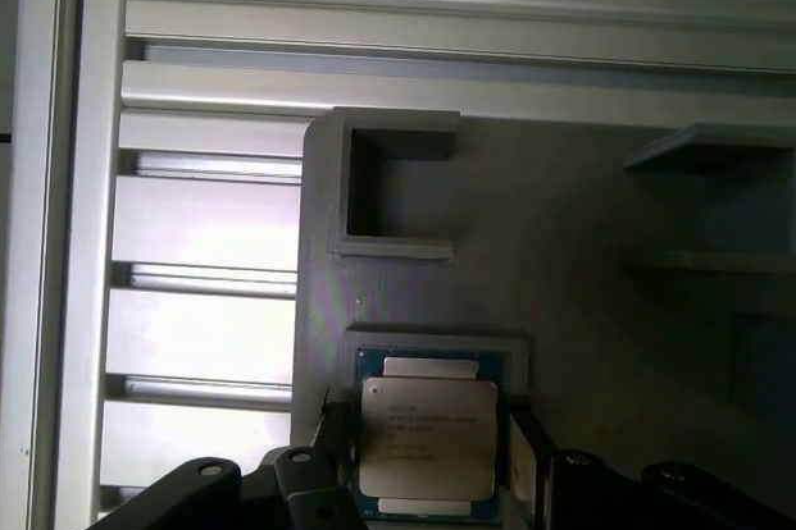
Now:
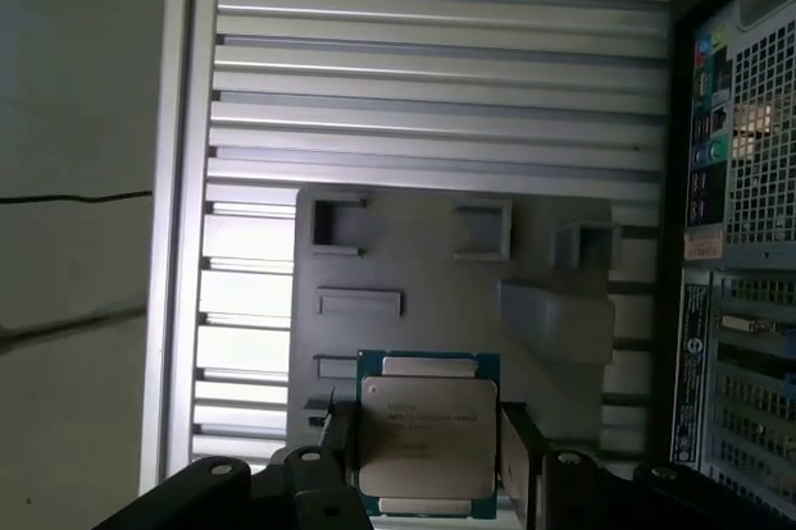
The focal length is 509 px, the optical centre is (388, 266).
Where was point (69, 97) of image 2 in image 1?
hidden
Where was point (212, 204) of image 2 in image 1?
[133, 156]
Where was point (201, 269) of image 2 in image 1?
[111, 286]
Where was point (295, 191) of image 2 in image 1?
[302, 128]
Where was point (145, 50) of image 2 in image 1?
hidden
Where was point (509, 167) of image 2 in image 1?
[730, 82]
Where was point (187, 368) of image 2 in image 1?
[82, 486]
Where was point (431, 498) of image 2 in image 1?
moved
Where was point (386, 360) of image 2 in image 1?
moved
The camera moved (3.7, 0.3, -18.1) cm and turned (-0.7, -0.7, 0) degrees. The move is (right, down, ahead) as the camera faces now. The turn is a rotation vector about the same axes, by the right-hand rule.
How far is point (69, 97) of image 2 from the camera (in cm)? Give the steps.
In image 1: hidden, so can't triangulate
Depth ≈ 121.0 cm
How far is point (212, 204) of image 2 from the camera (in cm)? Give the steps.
In image 1: (133, 156)
Lens distortion: small
With the camera's turn undone = (133, 156) rotated by (0.7, 0.7, 0) degrees = (140, 150)
Disparity in x = 140 − 212 = -72 px
Pixels from centre = 140 − 388 = -248 px
Depth = (focal length × move right − pixels from centre × move ahead) ÷ disparity = (509 × 3.7 − (-248) × (-18.1)) ÷ (-72) = (1883.3 − 4488.8) ÷ (-72) = -2605.5 ÷ (-72) = 36.2 cm
